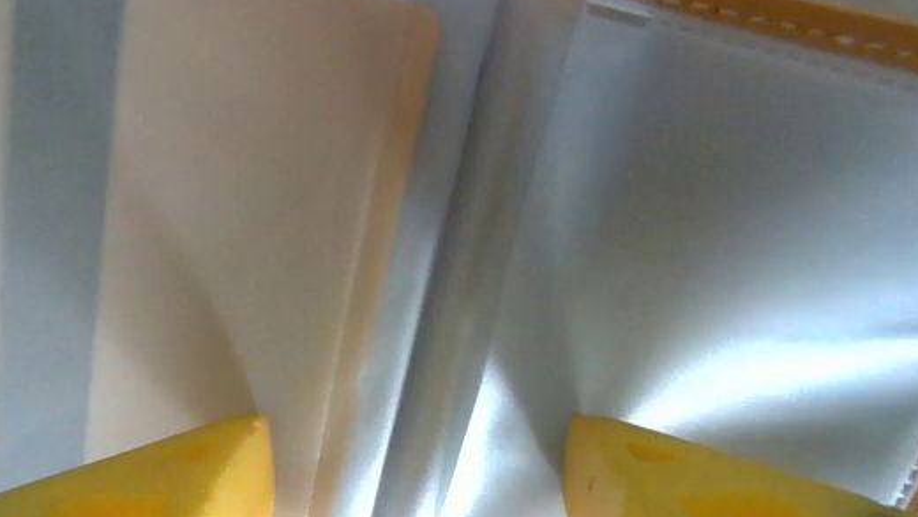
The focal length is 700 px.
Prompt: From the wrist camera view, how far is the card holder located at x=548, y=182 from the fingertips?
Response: 4.1 centimetres.

